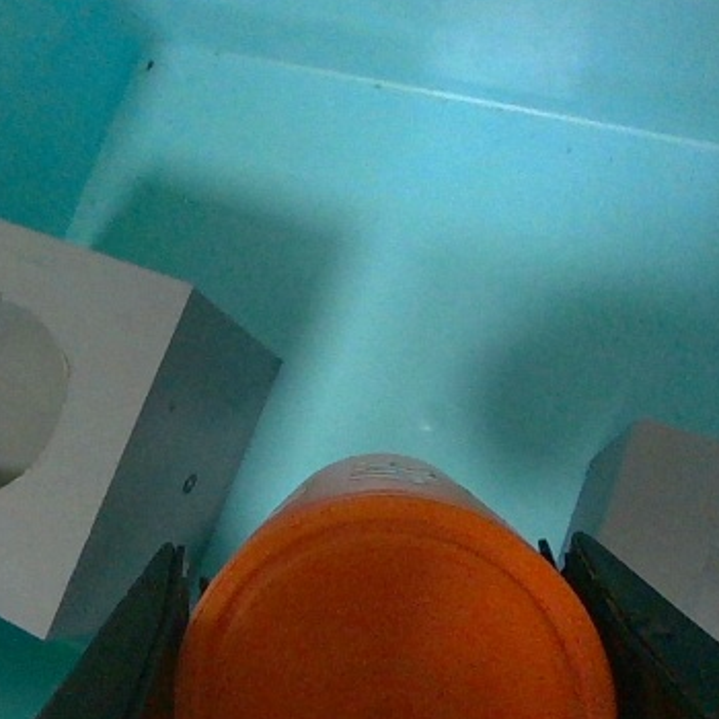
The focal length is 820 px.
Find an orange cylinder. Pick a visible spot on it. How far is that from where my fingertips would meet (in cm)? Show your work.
Where the fingertips would meet: pixel (337, 557), depth ≈ 10.0 cm
Orange cylinder: pixel (397, 687), depth ≈ 8.2 cm
Forward = object depth − fingertip depth = 8.2 − 10.0 = -1.8 cm
Right of the fingertips ≈ 0.5 cm
Down from the fingertips ≈ 0.9 cm
Distance = √(forward² + right² + down²) = √((-1.8)² + 0.5² + 0.9²) = 2.1 cm
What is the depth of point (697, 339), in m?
0.241
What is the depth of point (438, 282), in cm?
26.6
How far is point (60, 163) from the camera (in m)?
0.292
